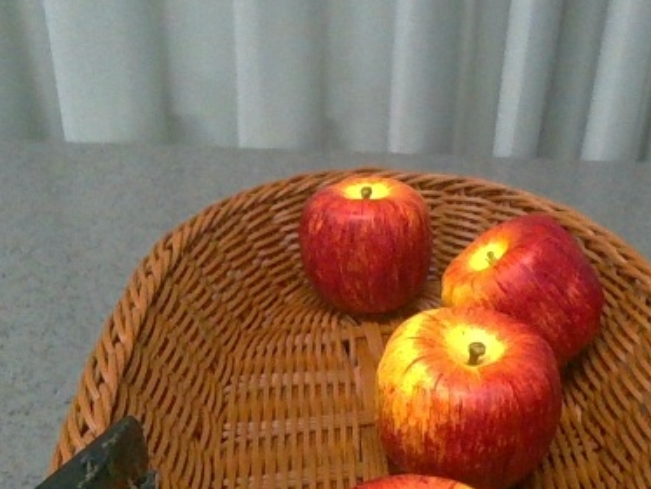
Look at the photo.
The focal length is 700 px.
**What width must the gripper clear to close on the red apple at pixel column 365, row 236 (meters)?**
0.067 m

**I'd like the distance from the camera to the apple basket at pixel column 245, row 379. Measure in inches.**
13.2 in

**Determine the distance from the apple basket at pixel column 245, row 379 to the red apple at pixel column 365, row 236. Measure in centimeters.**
9.0 cm

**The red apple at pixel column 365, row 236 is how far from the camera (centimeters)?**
34.0 cm

